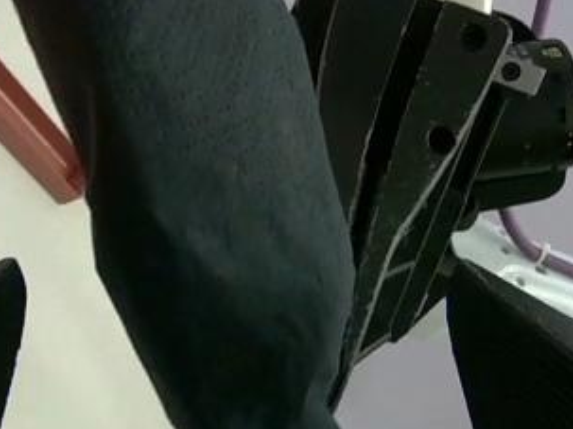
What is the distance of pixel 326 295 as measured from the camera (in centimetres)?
13.9

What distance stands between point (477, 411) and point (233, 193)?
0.185ft

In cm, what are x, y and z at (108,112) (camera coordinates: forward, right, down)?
(10.8, -2.6, -1.5)

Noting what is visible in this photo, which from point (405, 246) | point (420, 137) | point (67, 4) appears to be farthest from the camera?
point (405, 246)

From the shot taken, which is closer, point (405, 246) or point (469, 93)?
point (469, 93)

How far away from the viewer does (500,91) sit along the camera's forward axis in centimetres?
23.4

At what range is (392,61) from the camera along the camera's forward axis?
20.4 cm

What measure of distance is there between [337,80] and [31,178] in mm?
450

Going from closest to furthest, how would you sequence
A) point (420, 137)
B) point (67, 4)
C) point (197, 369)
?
1. point (67, 4)
2. point (197, 369)
3. point (420, 137)

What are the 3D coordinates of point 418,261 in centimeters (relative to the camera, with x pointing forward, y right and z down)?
(23.2, 4.0, 1.4)

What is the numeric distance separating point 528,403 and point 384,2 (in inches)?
5.19

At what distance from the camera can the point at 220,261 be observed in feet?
0.402

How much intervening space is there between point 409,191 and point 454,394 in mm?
805

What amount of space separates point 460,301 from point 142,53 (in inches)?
2.91

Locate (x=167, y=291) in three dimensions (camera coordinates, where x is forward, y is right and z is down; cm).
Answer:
(12.0, -1.9, 1.2)

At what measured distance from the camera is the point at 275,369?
0.436 feet

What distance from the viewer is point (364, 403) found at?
0.979 metres

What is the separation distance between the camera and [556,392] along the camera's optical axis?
98 millimetres

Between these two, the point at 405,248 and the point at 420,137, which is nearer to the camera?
the point at 420,137

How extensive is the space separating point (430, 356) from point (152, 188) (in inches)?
34.54

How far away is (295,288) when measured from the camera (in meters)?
0.134

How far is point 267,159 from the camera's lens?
0.126 metres
